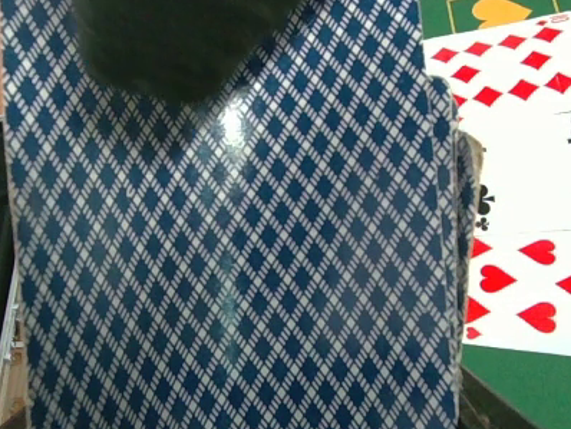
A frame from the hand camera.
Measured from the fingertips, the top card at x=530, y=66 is 262 millimeters away.
